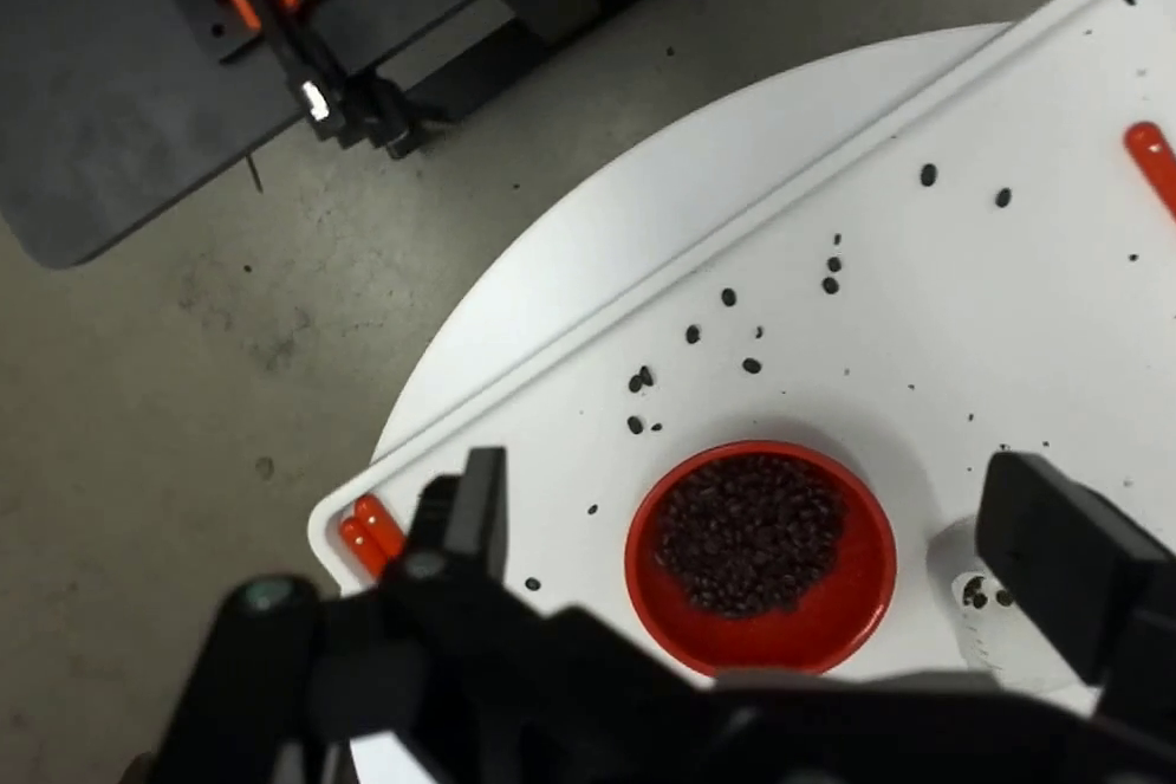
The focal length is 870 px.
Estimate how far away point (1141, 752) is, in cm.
7.8
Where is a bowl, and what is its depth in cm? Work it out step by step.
Position in the image: (825, 627)
Edge pixels: (624, 560), (894, 555)
Size in pixels = sqrt((894 - 624)^2 + (560 - 555)^2) = 270 px
Real size: about 16.8 cm
Distance = focal length * real size / size in pixels = 870 * 16.8 / 270 = 54.1 cm
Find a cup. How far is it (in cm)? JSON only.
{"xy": [1004, 655], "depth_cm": 59.4}
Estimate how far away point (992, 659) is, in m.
0.596
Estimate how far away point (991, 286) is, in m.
0.536
